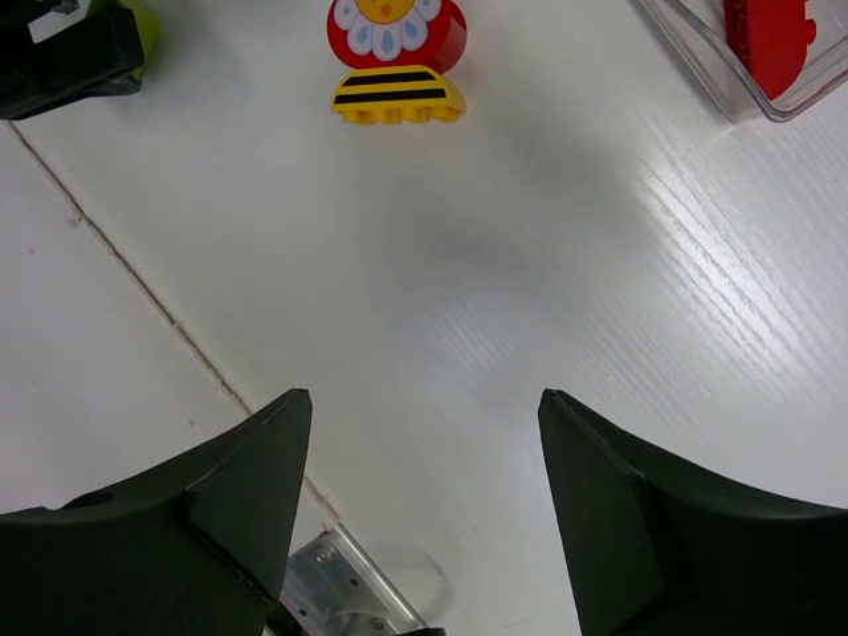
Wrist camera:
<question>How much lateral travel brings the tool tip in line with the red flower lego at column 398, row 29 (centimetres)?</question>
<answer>left: 1.2 centimetres</answer>
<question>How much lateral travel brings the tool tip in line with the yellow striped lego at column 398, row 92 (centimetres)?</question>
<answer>left: 1.3 centimetres</answer>
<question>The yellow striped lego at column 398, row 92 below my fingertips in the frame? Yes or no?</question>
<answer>no</answer>
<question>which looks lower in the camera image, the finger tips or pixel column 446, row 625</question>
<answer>pixel column 446, row 625</answer>
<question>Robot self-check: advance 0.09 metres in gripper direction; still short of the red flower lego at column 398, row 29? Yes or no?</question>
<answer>yes</answer>
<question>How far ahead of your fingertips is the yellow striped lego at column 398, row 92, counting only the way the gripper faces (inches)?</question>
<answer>6.6 inches</answer>
